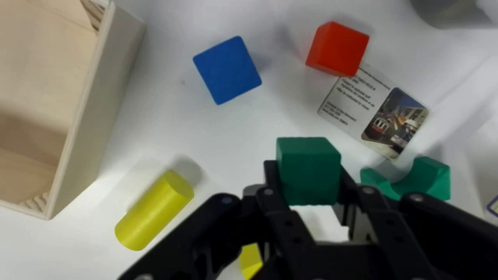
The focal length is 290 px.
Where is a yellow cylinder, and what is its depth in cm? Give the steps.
Pixel: (154, 211)
Edges: (121, 244), (184, 179)
Size in the image = sqrt((184 - 121)^2 + (244 - 179)^2) = 91 px
Physical size ≈ 6.6 cm
Distance from the camera = focal length * physical size / size in the image = 290 * 6.6 / 91 = 21.0 cm
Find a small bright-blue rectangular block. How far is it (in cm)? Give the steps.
Pixel: (227, 70)
Edges: (215, 45), (239, 94)
Size in the image = sqrt((239 - 215)^2 + (94 - 45)^2) = 55 px
Physical size ≈ 3.0 cm
Distance from the camera = focal length * physical size / size in the image = 290 * 3.0 / 55 = 15.8 cm
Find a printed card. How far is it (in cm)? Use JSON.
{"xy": [373, 111], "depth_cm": 23.4}
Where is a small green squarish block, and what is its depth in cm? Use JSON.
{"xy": [309, 171], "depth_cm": 14.2}
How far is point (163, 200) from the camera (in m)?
0.21
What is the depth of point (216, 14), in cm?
20.7
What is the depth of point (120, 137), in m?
0.22
